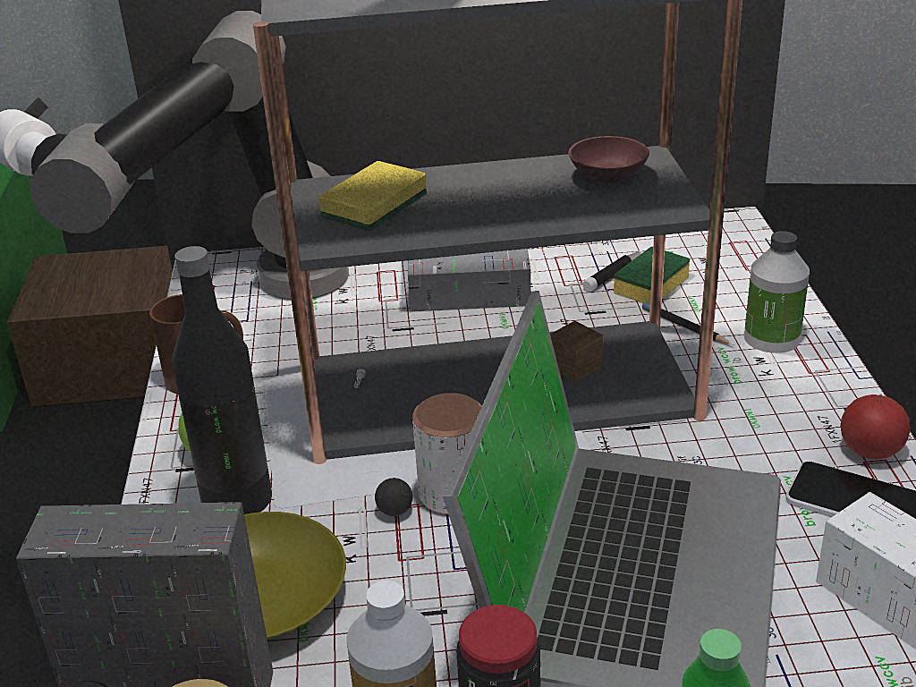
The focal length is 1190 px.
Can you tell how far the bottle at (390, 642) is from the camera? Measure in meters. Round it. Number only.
0.9
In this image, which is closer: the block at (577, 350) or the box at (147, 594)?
box
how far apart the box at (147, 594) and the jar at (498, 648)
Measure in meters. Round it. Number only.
0.3
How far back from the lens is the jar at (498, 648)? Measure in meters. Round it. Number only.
0.9
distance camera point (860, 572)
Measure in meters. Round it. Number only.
1.1
